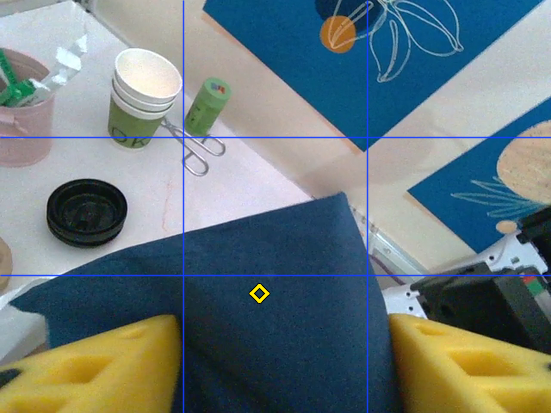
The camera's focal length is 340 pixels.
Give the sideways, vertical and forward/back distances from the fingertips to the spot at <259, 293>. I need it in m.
left by 0.006 metres, then up by 0.017 metres, then back by 0.005 metres
